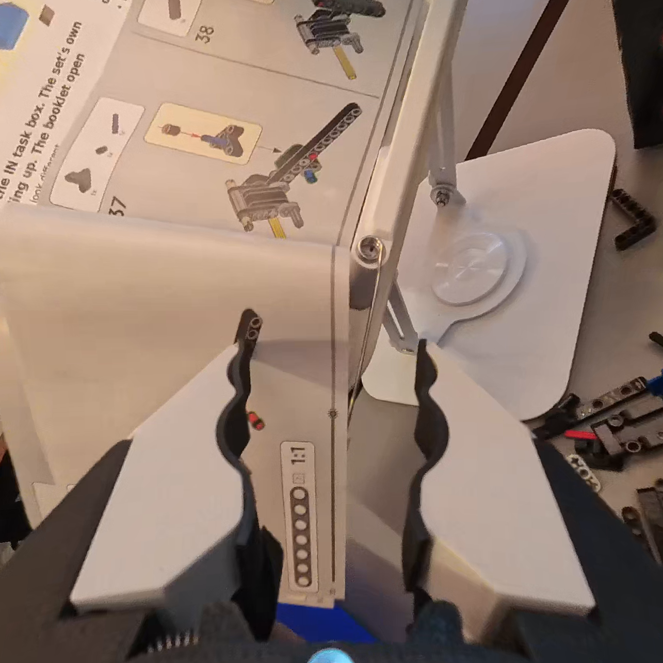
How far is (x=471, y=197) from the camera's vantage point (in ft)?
1.234

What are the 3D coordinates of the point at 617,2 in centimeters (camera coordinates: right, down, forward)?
(14.4, -16.2, 23.4)

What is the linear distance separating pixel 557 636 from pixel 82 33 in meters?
0.260

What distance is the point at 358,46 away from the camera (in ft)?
0.661

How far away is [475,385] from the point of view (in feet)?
0.352

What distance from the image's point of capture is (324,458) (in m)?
0.152

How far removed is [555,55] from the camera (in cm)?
38.6

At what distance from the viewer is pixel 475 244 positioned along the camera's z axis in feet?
1.134

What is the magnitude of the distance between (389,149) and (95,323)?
13.2 cm

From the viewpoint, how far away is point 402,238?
0.613 feet

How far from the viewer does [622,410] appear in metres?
0.230

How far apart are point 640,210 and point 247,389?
283mm

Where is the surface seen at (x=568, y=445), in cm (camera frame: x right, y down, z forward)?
(14.7, 7.2, 24.9)

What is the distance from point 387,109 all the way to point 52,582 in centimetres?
19.7

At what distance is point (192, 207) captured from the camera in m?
0.172

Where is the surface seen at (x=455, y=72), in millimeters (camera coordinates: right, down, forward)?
(126, -257, 464)
